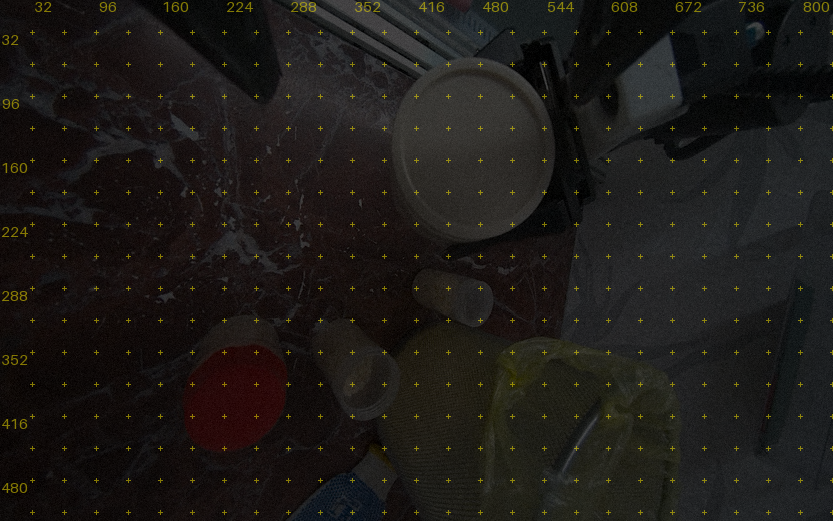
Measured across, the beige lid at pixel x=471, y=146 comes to 78 millimetres.
